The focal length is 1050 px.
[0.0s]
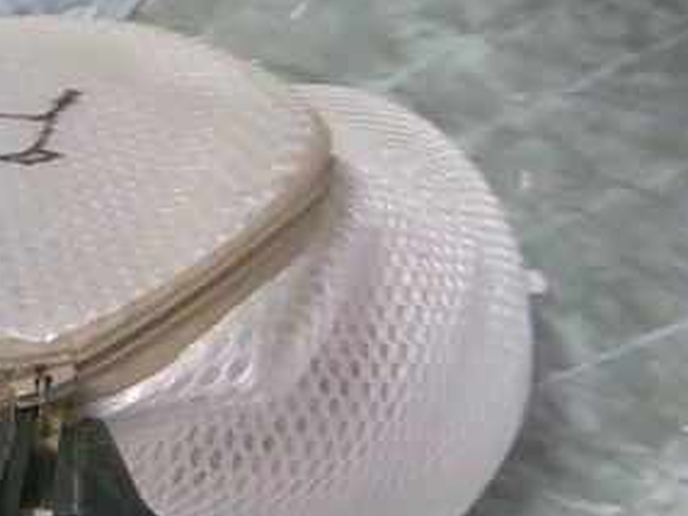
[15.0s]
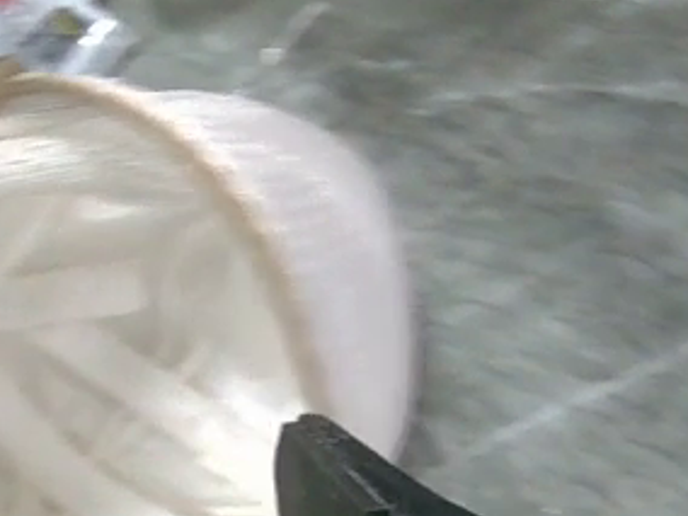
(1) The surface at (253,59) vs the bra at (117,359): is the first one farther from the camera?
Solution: Yes.
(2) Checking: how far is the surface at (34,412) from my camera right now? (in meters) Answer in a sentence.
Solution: The depth is 0.305m.
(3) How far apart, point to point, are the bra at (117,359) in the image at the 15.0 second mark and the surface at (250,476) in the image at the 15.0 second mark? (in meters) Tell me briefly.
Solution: Roughly 0.054m.
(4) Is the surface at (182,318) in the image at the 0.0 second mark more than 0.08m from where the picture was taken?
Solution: Yes.
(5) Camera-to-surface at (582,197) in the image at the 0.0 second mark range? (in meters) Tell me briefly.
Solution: Estimated at 0.321m.
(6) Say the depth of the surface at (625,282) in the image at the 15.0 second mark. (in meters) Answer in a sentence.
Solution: It's roughly 0.344m from the lens.
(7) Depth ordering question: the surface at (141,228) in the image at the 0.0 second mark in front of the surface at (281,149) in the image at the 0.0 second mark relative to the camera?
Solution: Yes.
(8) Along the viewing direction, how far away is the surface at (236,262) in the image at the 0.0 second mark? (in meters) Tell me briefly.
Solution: Estimated at 0.170m.
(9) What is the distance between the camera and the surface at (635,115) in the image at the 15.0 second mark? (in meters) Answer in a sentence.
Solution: That's 0.363m.
